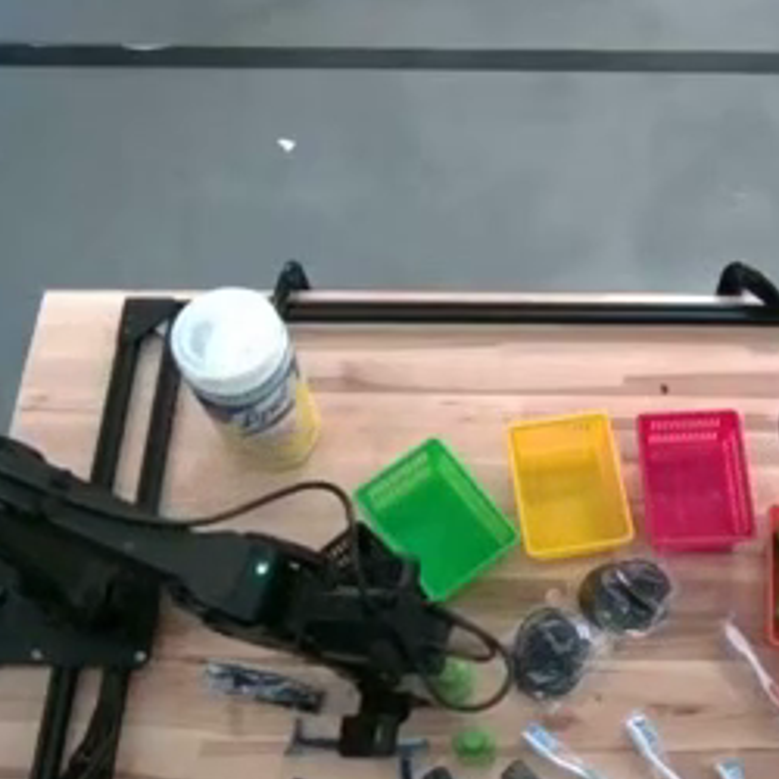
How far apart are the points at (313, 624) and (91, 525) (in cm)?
17.7
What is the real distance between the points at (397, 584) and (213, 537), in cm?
20.2
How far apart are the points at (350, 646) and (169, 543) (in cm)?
15.2
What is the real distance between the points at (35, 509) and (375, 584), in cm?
31.7
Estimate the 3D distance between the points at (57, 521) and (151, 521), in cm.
6.3
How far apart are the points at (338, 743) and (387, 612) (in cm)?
16.7
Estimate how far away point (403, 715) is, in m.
0.867
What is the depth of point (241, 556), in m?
0.744
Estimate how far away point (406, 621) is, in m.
0.771
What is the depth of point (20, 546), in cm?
81.9
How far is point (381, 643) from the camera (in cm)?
74.9
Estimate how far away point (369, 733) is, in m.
0.838
